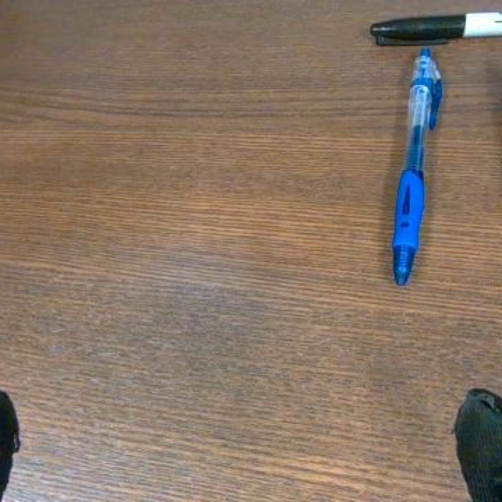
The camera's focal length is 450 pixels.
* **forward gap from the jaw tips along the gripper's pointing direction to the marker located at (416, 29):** 0.216 m
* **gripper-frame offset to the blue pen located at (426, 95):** right 0.095 m, then up 0.043 m, then forward 0.174 m
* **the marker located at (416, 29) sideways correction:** right 0.099 m
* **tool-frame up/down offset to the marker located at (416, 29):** up 0.073 m
